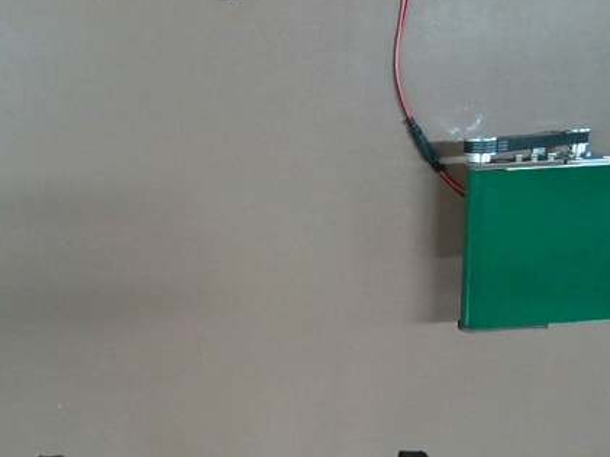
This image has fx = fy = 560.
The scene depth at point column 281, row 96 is 21 inches.
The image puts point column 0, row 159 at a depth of 21 inches.
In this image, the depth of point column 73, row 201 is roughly 21 inches.
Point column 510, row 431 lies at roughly 25 inches from the camera.
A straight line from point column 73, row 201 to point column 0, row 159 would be 3 inches long.
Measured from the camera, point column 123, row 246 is 22 inches away.
